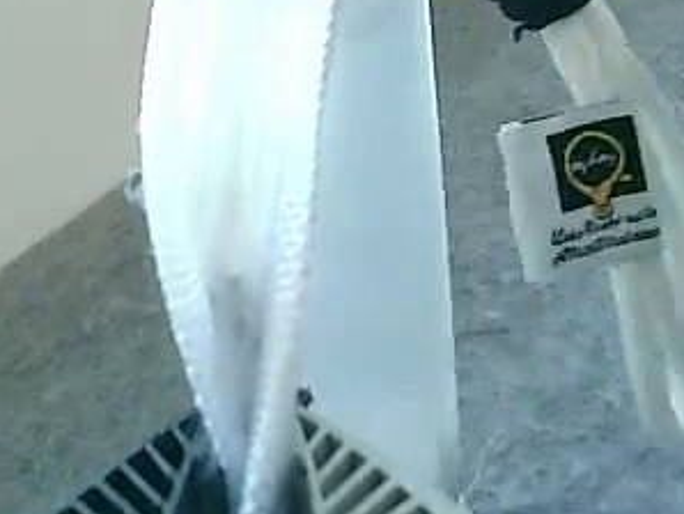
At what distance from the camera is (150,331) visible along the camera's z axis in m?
0.427

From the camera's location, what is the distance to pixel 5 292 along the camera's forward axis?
1.601ft

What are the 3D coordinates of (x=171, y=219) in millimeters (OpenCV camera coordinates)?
(-23, -5, 137)

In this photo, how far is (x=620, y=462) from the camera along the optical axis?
0.990ft

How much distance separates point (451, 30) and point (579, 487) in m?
0.280

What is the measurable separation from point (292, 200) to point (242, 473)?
3.5 cm

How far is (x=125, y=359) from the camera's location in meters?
0.417

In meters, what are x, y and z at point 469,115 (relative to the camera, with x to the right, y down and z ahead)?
(0.055, -0.061, 0.456)

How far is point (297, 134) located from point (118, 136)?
42.3 centimetres

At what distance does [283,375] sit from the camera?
129 millimetres

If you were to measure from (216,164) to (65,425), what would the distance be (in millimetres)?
286

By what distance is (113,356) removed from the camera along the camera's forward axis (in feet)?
1.379

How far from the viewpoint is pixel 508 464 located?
12.32 inches

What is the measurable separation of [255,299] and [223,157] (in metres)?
0.021

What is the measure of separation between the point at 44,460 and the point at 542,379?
0.618 feet

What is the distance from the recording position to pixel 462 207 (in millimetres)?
411

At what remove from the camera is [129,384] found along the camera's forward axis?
403 mm

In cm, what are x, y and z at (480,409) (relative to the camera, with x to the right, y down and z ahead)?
(4.4, 4.8, 33.2)
